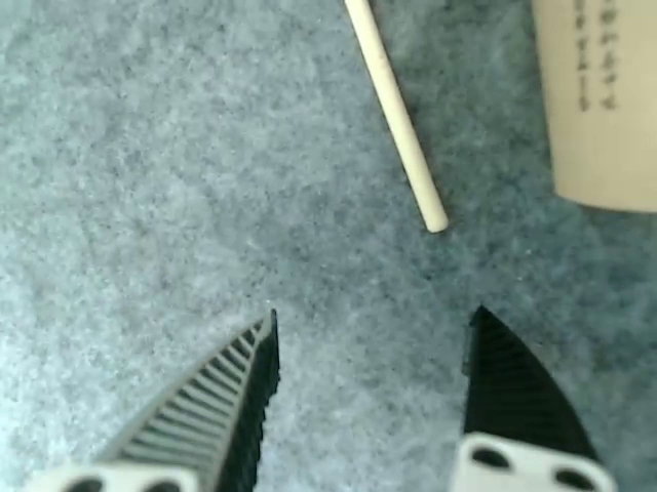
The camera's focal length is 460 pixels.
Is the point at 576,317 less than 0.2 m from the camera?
yes
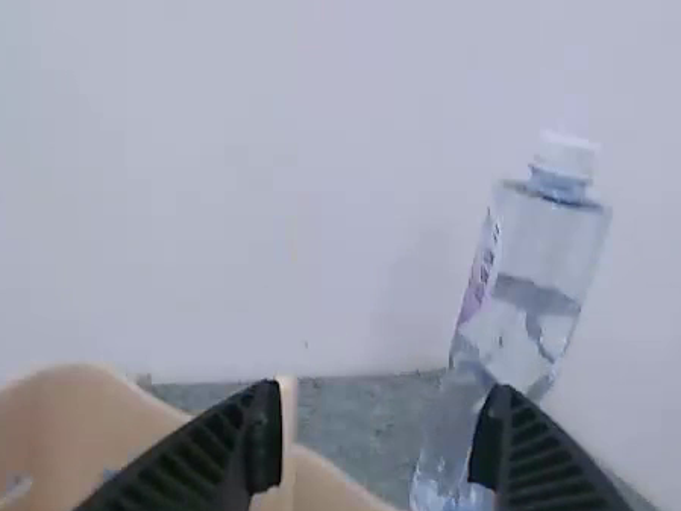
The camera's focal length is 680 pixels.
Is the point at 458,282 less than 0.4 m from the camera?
no
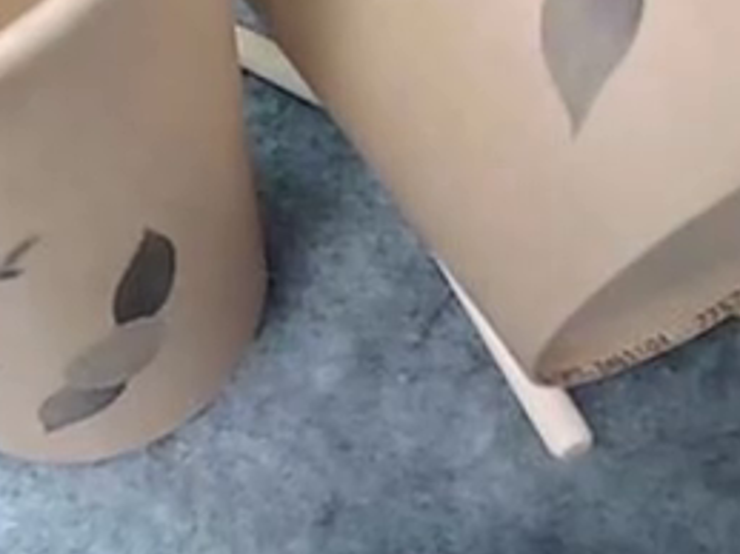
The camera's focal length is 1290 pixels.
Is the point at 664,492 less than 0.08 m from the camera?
no
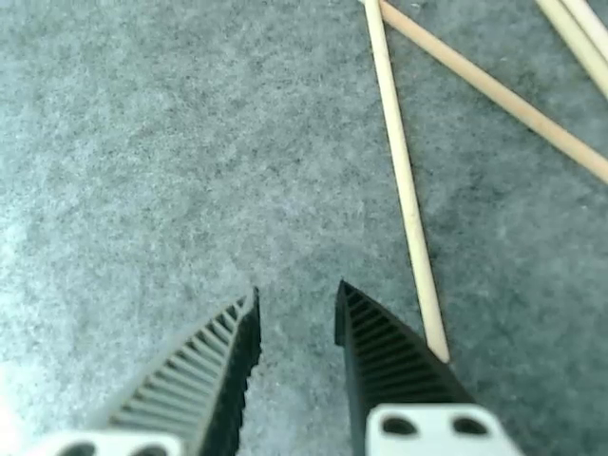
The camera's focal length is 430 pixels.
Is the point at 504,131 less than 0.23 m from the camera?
yes
